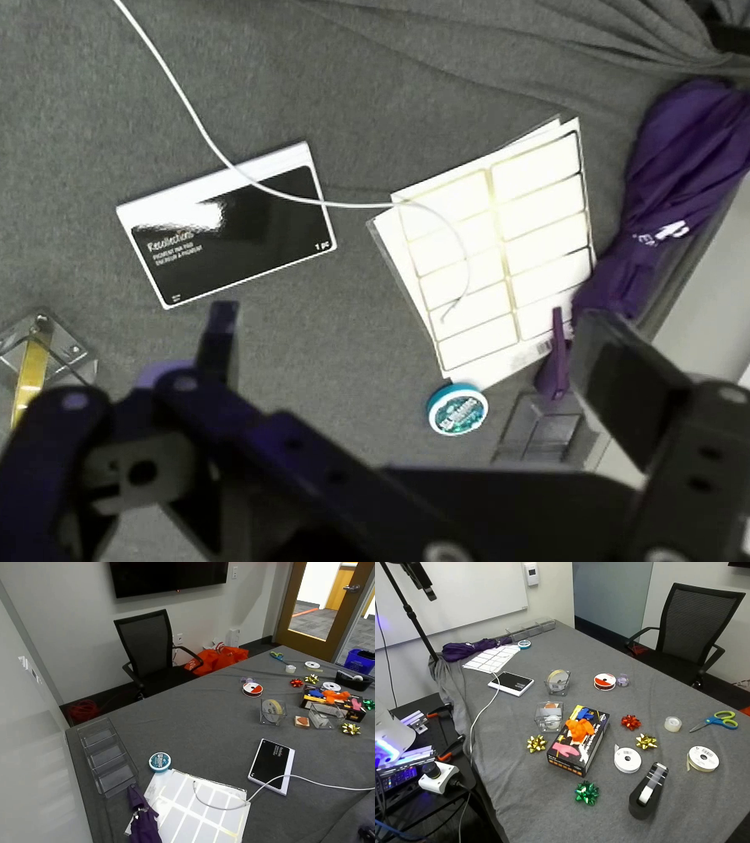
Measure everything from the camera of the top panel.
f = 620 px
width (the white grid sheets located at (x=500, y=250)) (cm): 23
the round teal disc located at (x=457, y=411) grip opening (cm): 8
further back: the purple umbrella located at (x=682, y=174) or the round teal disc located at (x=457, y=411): round teal disc
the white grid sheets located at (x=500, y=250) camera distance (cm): 71
